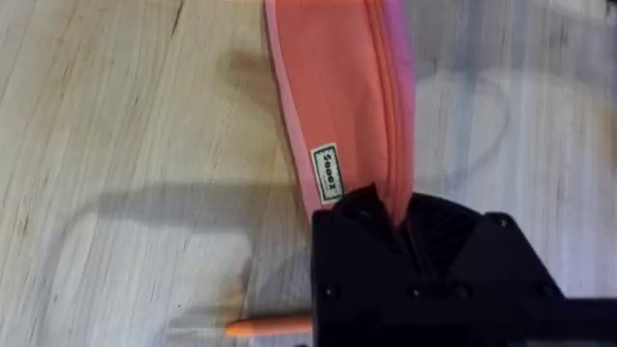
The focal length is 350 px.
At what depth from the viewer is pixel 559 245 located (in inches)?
11.77

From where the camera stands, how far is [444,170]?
11.39 inches

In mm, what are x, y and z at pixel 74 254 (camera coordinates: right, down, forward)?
(-150, 50, 228)

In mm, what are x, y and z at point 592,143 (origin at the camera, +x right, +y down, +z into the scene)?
(264, -32, 324)

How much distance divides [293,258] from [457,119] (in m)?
0.182

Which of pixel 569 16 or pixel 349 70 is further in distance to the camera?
pixel 569 16

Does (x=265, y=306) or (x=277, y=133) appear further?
(x=277, y=133)

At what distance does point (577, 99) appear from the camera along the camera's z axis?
1.078 ft

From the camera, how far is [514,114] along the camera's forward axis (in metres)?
0.312

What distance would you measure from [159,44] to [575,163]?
0.365m

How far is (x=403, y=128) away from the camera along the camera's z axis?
18.1cm

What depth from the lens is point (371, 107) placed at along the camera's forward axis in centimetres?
19.2

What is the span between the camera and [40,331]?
217 millimetres

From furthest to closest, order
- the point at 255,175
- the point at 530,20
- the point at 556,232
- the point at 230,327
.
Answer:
the point at 530,20 → the point at 556,232 → the point at 255,175 → the point at 230,327

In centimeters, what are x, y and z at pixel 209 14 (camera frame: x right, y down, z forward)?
(-7.4, -12.6, 27.2)

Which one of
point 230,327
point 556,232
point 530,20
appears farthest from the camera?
point 530,20

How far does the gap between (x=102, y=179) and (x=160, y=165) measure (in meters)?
0.038

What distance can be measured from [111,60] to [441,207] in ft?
0.793

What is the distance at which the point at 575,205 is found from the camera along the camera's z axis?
1.013 ft

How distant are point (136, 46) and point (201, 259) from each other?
16.1 centimetres

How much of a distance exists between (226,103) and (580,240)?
32.0cm

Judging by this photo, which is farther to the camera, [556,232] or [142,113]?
[556,232]

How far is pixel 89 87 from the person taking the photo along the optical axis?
0.808ft
